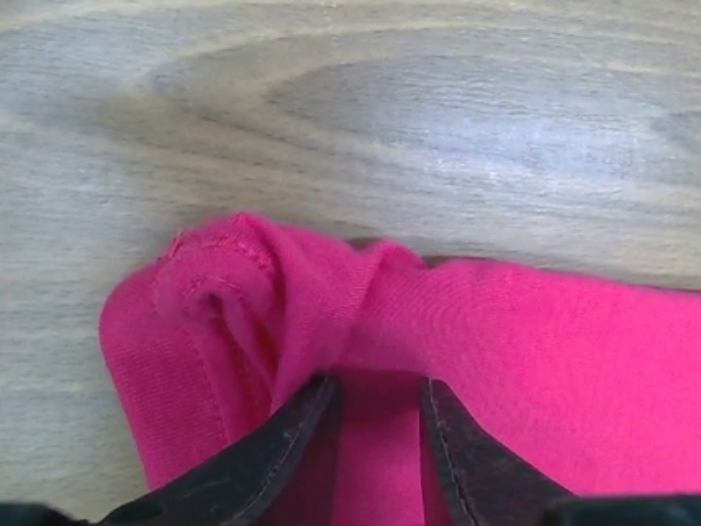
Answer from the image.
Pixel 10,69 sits 12.9 cm from the camera.
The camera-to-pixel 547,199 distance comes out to 15.6 cm.
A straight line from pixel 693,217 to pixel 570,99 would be 4.9 cm long.
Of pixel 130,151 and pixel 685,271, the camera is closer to pixel 130,151.
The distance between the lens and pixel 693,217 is 16.5 cm.
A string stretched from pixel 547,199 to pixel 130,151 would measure 9.5 cm.
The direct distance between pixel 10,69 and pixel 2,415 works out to 7.0 cm.
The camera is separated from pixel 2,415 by 13.8 cm.
